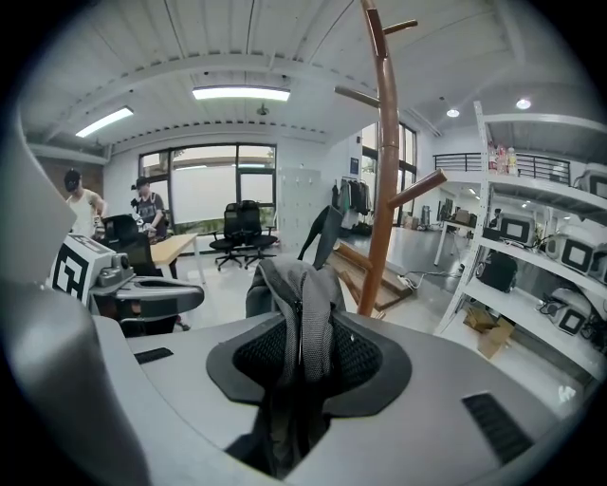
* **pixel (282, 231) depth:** 3.06m
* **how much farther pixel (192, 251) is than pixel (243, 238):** 0.43m
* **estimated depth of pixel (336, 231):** 0.14m
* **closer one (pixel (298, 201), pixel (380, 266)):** pixel (380, 266)
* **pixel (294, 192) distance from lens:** 2.92m
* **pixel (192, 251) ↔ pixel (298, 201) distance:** 2.78m
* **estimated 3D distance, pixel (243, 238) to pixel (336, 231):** 2.57m
